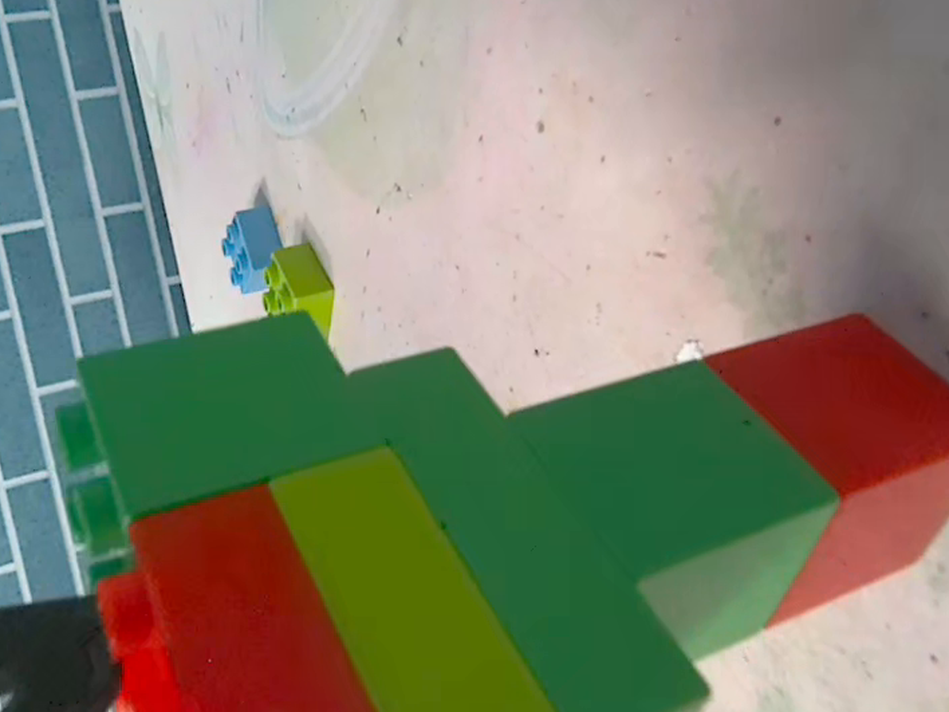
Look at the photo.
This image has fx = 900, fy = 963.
Suppose the green brick seen at <221, 410> gets flicked horizontally so it crosses the whole picture before leaving. Does it go right or left?

right

Turning the picture a quarter turn clockwise, is the green brick seen at <221, 410> then above or below the green block seen at <615, 673>?

above

Treated as a south-up map, would the green block seen at <615, 673> lie to the south of the green brick seen at <221, 410>?

no

